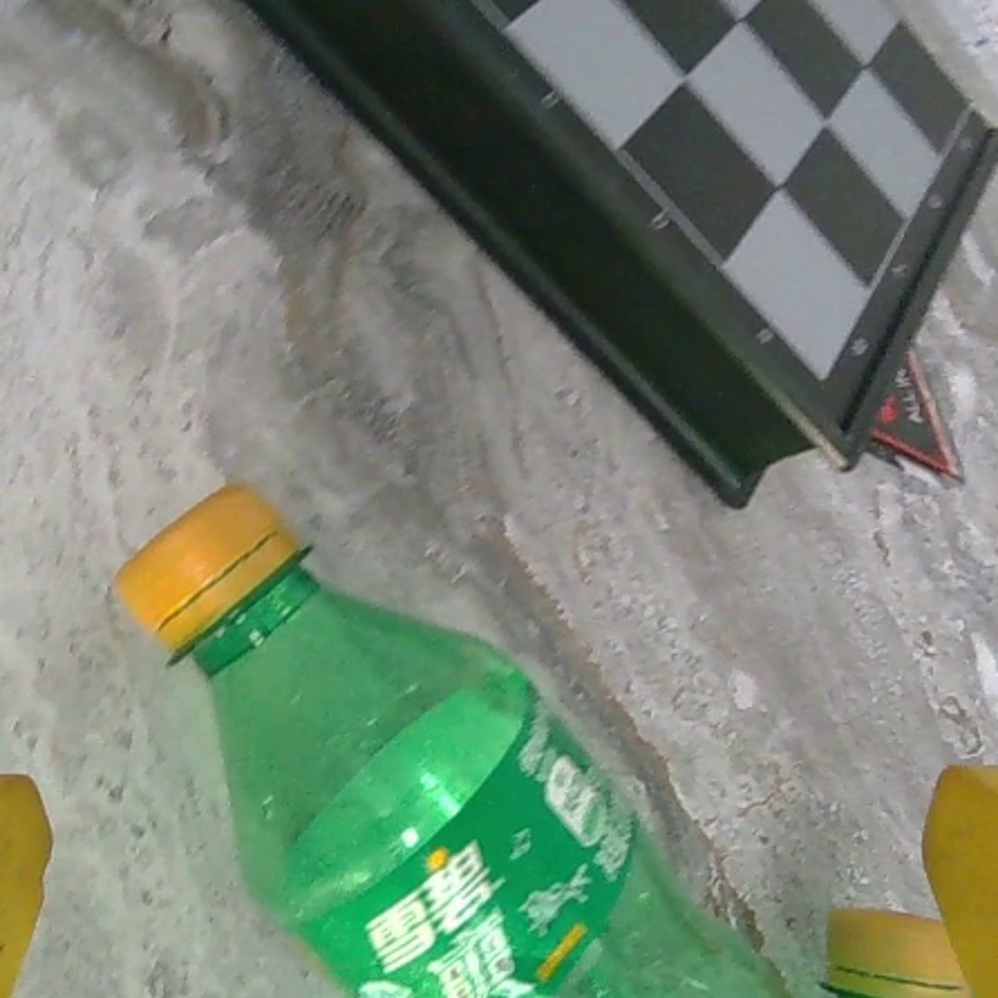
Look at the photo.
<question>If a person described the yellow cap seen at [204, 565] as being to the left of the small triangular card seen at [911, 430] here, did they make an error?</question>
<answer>no</answer>
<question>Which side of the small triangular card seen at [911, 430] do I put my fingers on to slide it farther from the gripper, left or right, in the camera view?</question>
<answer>left</answer>
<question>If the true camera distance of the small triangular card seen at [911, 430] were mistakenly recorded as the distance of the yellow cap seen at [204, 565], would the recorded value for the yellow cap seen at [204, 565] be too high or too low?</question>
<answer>too high</answer>
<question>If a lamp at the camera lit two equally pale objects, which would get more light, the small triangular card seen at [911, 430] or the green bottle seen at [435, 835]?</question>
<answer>the green bottle</answer>
